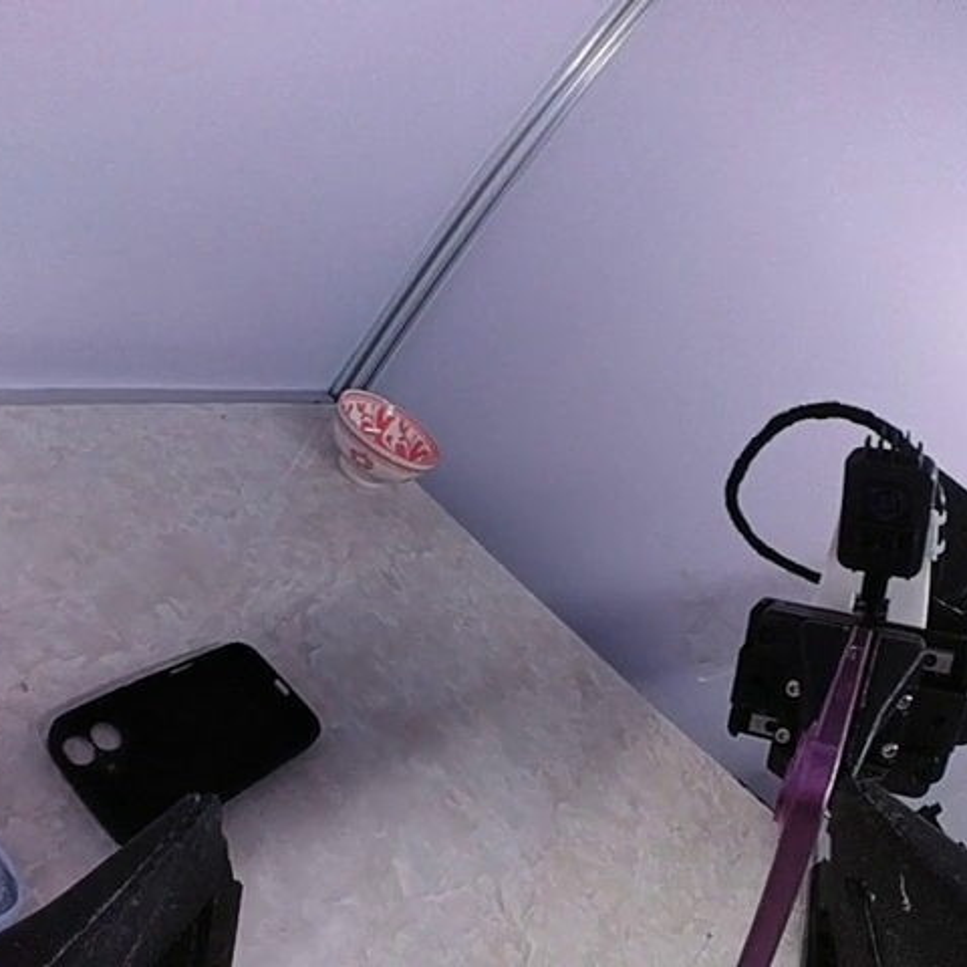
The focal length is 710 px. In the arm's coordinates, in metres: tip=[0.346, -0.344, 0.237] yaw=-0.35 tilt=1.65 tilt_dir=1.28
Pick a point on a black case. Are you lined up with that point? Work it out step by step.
Black case: pixel (210, 724)
Going straight down, the gripper lands: below the image
Offset right in the image: about -0.046 m
Offset up in the image: about 0.197 m
Image right, in the arm's axes = (cos(yaw), sin(yaw)) = (cos(-0.35), sin(-0.35)) = (0.939, -0.343)
Image up, in the arm's axes = (-sin(yaw), cos(yaw)) = (0.343, 0.939)
Move = offset right * image right + offset up * image up = -0.046 * (0.939, -0.343) + 0.197 * (0.343, 0.939) = (0.024, 0.201) m
Target = tip + move = (0.346, -0.344) + (0.024, 0.201) = (0.370, -0.143) m
Distance to move = sqrt(0.024^2 + 0.201^2) = 0.202 m
Lined up (within 0.02 m)? 0.202 >= 0.02, so no
